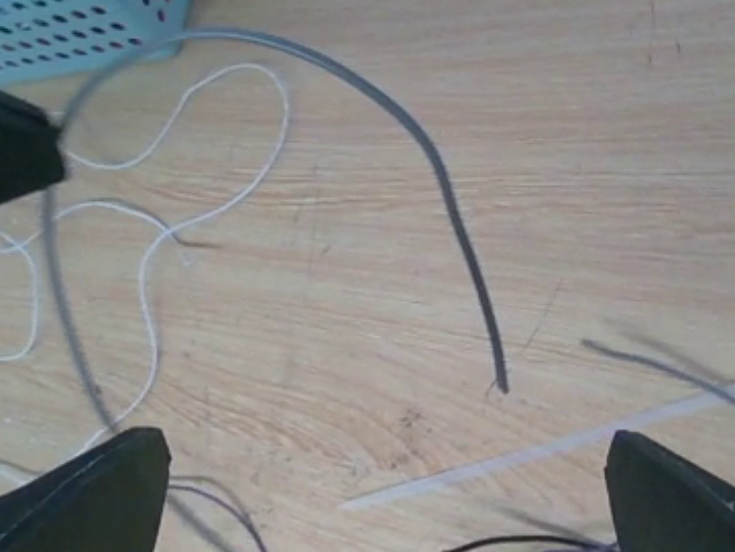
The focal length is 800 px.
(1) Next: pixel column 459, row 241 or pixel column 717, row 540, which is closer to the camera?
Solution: pixel column 717, row 540
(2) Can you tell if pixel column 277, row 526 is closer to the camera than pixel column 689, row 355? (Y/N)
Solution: N
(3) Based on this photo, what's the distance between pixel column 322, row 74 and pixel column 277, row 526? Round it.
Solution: 0.25 meters
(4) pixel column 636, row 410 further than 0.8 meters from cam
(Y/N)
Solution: N
